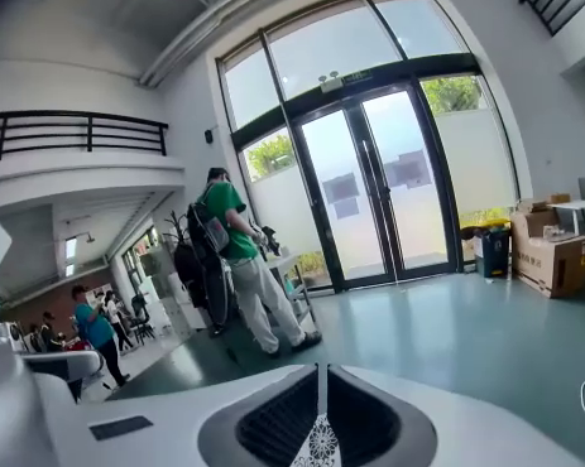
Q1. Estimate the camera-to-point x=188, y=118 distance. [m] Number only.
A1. 2.74

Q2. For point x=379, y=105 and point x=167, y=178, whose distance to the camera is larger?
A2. point x=167, y=178

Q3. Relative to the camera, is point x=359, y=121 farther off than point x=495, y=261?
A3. Yes.

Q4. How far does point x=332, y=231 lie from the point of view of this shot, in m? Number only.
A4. 2.35

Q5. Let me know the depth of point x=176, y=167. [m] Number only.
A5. 2.78

